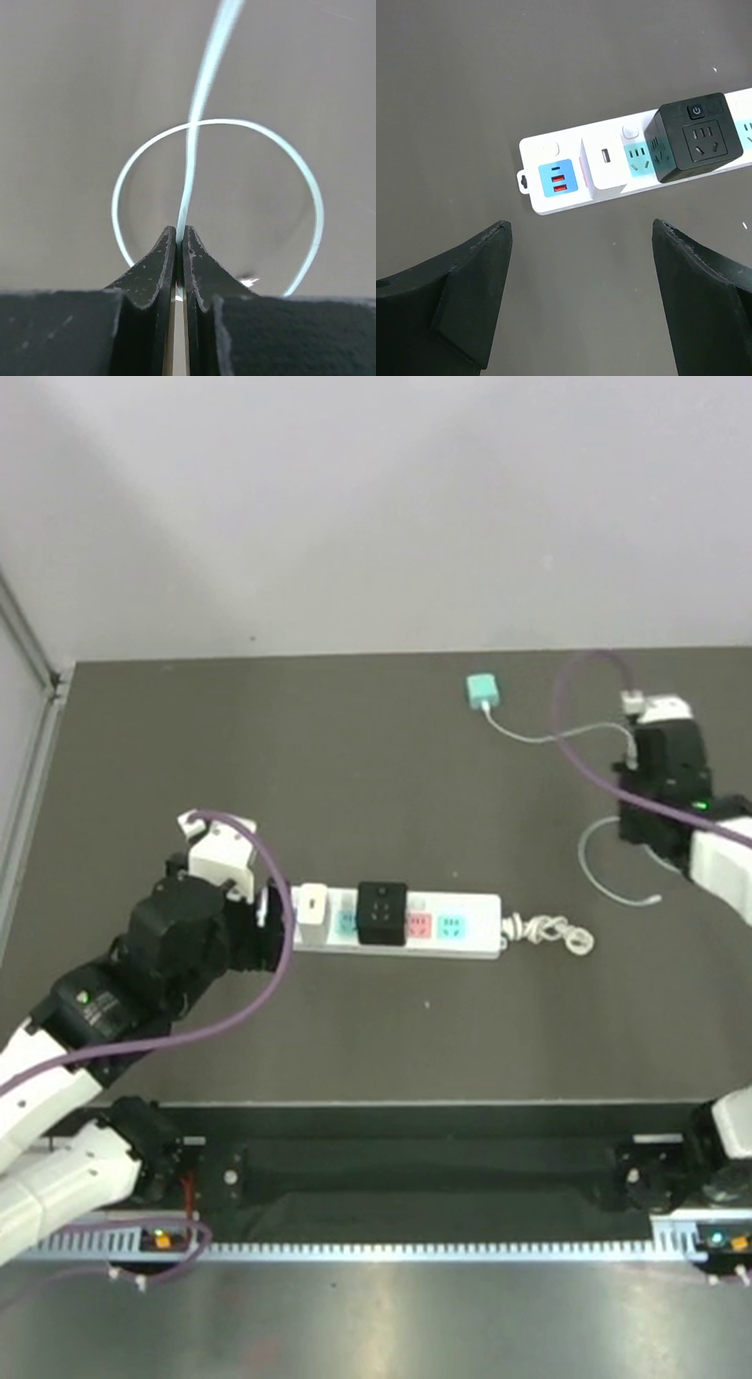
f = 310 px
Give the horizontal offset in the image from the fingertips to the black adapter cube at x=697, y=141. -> 9.6 centimetres right to line up with the black adapter cube at x=697, y=141.
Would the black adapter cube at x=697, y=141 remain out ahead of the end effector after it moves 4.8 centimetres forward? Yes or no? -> Yes.
